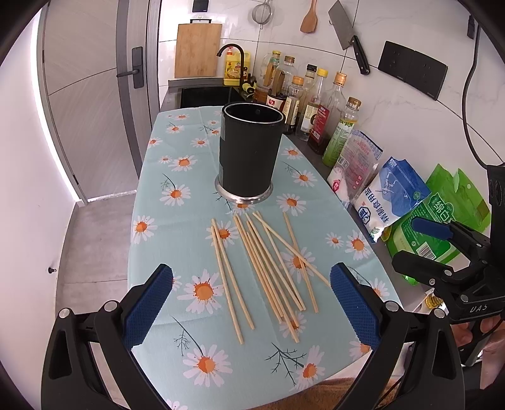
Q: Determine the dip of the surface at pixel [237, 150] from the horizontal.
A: Roughly 89 degrees
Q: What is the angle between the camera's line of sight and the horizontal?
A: Roughly 47 degrees
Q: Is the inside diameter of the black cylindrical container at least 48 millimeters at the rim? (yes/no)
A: Yes
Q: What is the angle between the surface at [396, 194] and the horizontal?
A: Roughly 68 degrees
